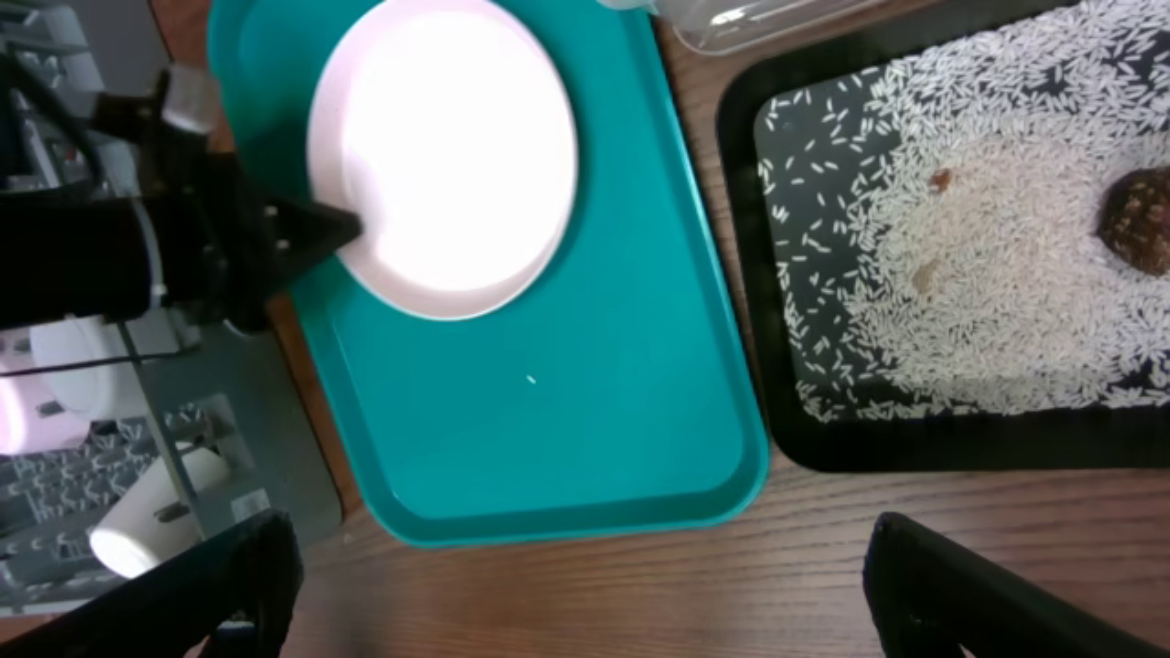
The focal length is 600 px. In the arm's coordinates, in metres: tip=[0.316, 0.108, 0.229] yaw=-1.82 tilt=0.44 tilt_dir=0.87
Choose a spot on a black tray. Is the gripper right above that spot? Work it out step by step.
Black tray: at (1090, 437)
Where the gripper would land: (760, 297)
Error right in the image ≈ 0.144 m
Error up in the image ≈ -0.050 m
Image right, in the arm's axes = (cos(yaw), sin(yaw)) = (cos(-1.82), sin(-1.82)) = (-0.247, -0.969)
Image up, in the arm's axes = (-sin(yaw), cos(yaw)) = (0.969, -0.247)
Move = error right × image right + error up × image up = 0.144 × (-0.247, -0.969) + (-0.050) × (0.969, -0.247) = (-0.084, -0.127) m
Target = tip + move = (0.316, 0.108) + (-0.084, -0.127) = (0.232, -0.019) m
Length of the move = √((-0.084)² + (-0.127)²) = 0.152 m
Lined up (within 0.02 m)? 0.152 ≥ 0.02, so no
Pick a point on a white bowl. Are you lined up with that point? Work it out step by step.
White bowl: at (441, 119)
Where the gripper would land: (760, 297)
Error right in the image ≈ -0.192 m
Error up in the image ≈ 0.091 m
Image right, in the arm's axes = (cos(yaw), sin(yaw)) = (cos(-1.82), sin(-1.82)) = (-0.247, -0.969)
Image up, in the arm's axes = (-sin(yaw), cos(yaw)) = (0.969, -0.247)
Move = error right × image right + error up × image up = -0.192 × (-0.247, -0.969) + 0.091 × (0.969, -0.247) = (0.136, 0.164) m
Target = tip + move = (0.316, 0.108) + (0.136, 0.164) = (0.452, 0.272) m
Length of the move = √(0.136² + 0.164²) = 0.213 m
Lined up (within 0.02 m)? 0.213 ≥ 0.02, so no
